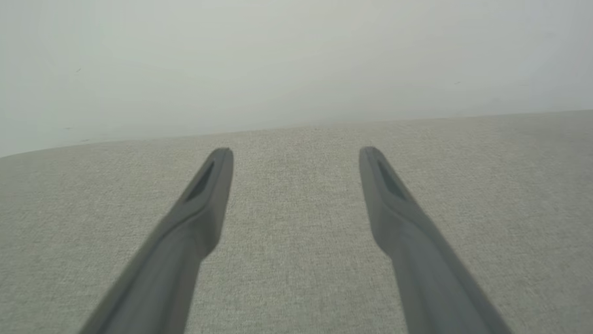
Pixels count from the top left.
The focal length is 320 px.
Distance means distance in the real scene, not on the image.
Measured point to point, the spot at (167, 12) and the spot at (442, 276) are 0.575 metres apart.
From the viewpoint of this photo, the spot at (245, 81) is 0.579 metres away.
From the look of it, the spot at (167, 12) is 0.507 metres from the camera.
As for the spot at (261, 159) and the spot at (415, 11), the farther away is the spot at (415, 11).
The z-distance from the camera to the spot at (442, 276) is 0.063 metres.
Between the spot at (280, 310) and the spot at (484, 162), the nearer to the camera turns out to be the spot at (280, 310).
